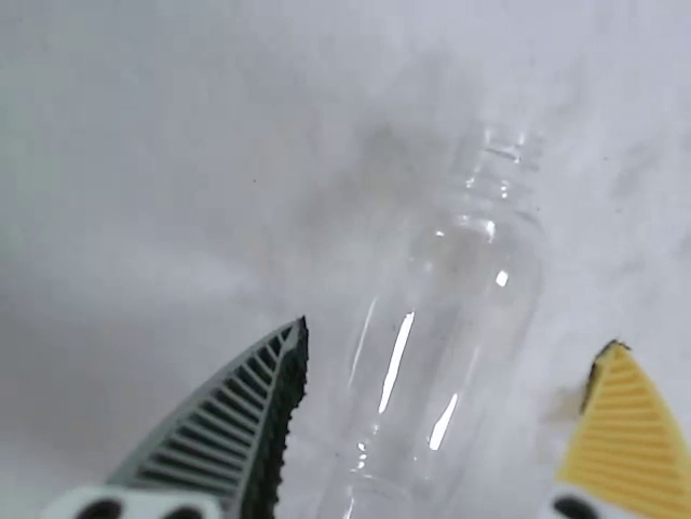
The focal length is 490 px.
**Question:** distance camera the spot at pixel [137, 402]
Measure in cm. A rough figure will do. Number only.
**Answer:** 15

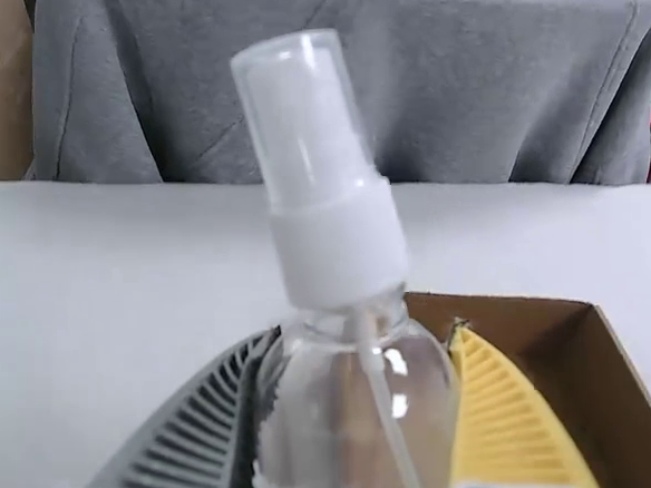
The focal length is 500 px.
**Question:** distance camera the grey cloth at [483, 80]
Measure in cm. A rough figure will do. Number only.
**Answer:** 38

